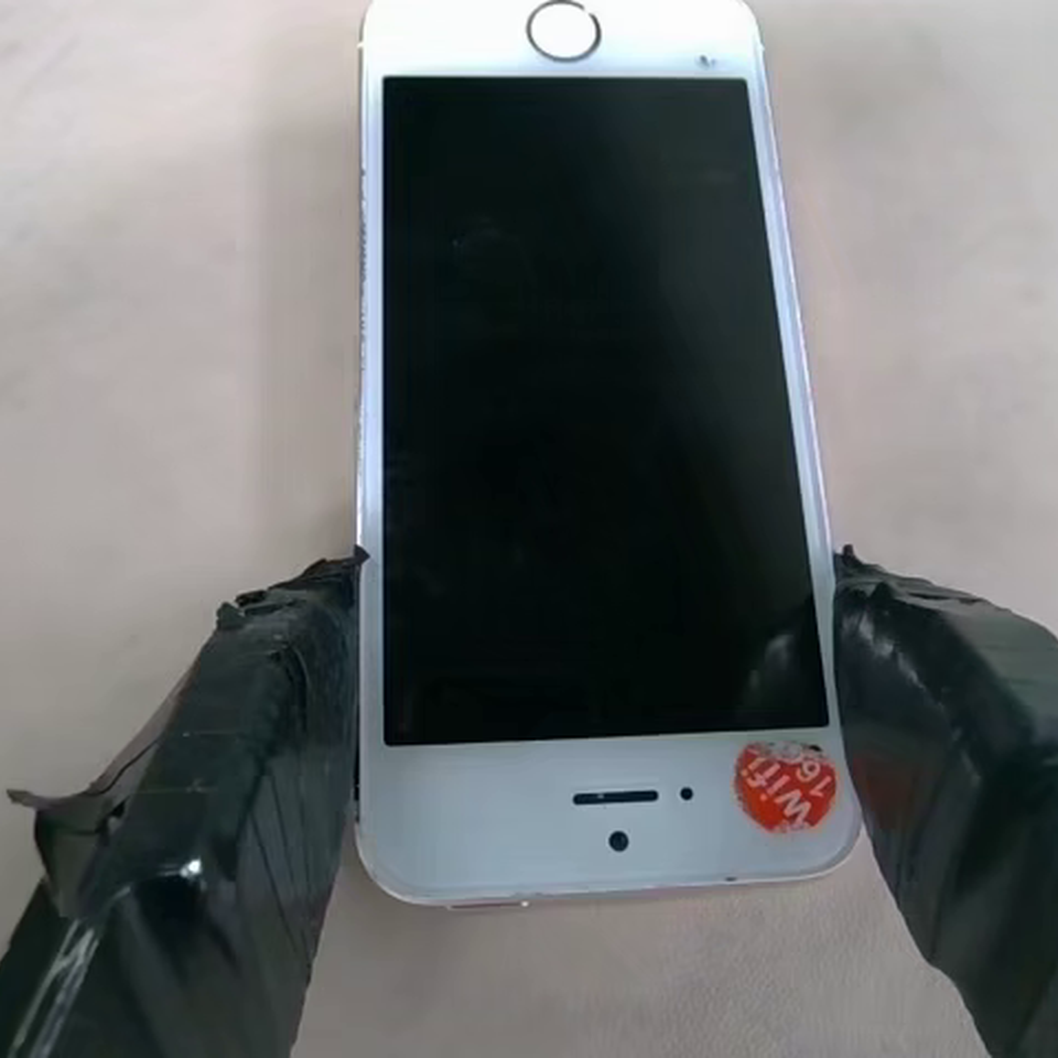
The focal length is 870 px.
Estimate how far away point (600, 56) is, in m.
0.118
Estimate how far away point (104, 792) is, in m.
0.061
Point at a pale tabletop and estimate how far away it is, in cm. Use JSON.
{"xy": [58, 285], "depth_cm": 11.8}
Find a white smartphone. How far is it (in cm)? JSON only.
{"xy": [589, 419], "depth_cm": 10.5}
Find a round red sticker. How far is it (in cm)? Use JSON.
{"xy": [787, 785], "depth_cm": 9.4}
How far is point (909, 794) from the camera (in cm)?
7.8
